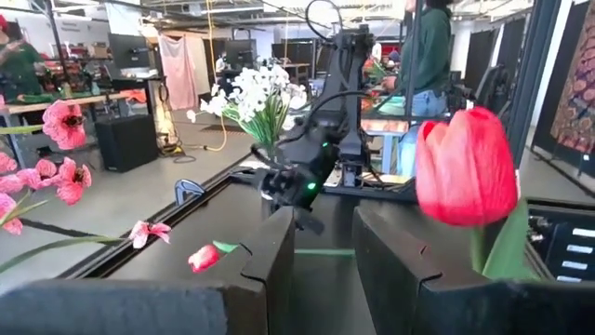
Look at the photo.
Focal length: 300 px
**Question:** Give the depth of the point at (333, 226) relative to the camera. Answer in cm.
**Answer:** 66.3 centimetres.

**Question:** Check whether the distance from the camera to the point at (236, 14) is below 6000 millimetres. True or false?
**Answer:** True.

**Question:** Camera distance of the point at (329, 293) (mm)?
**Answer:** 473 millimetres.

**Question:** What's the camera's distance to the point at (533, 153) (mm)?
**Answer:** 3768 millimetres.

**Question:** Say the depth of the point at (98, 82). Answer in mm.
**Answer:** 3501 millimetres.

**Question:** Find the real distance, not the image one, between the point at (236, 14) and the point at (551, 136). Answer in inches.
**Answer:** 176.0 inches.

